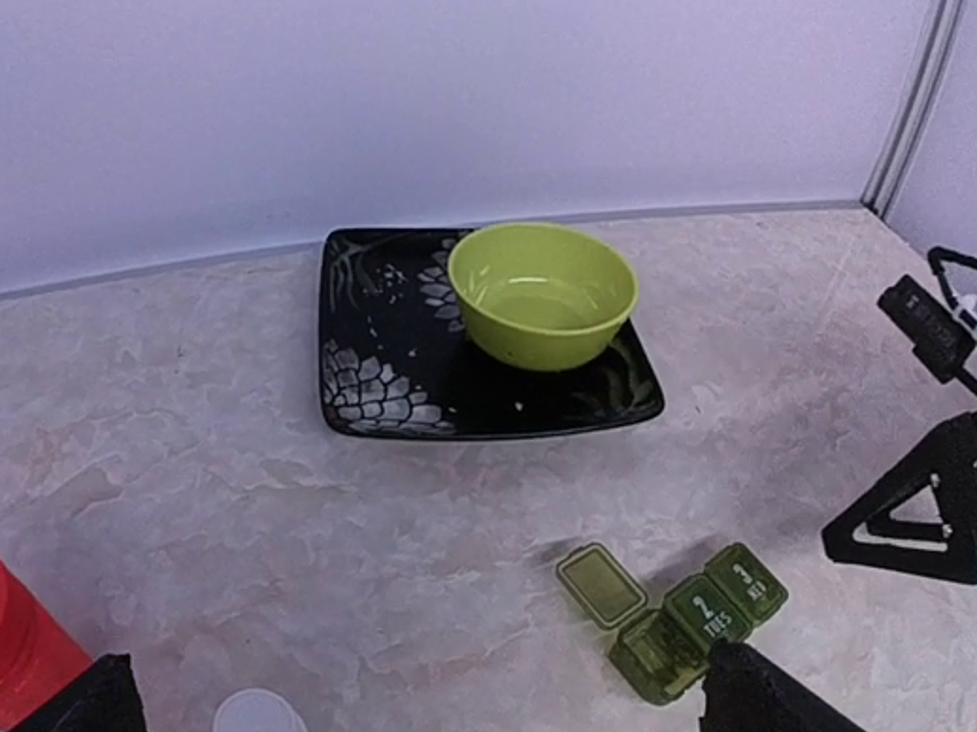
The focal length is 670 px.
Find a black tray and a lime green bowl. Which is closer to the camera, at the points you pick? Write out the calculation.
Black tray: at (402, 372), depth ≈ 39.1 cm
Lime green bowl: at (546, 289), depth ≈ 43.0 cm
Depths: 39.1 < 43.0
Answer: black tray
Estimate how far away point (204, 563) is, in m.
0.304
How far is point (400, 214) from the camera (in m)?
0.534
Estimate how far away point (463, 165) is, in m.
0.518
